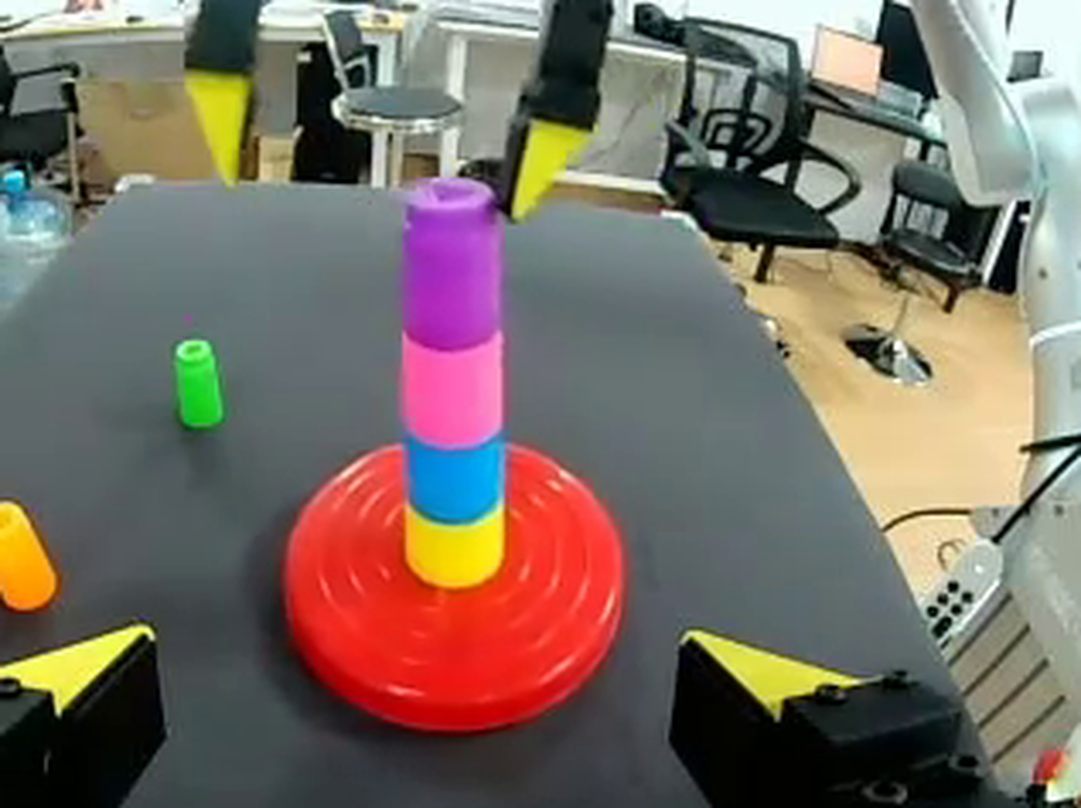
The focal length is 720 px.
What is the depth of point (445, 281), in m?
0.267
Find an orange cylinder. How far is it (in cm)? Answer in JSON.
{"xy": [15, 557], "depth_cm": 31.2}
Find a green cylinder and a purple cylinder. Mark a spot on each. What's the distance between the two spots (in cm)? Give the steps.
Green cylinder: at (199, 383), depth: about 45.3 cm
Purple cylinder: at (448, 250), depth: about 26.0 cm
Gap in the image plane: about 17.2 cm
Depth gap = 45.3 - 26.0 = 19.3 cm
Distance = sqrt(gap in the image plane^2 + depth gap^2) = sqrt(17.2^2 + 19.3^2) = 25.9 cm
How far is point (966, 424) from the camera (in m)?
1.954
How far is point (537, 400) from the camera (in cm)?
53.4
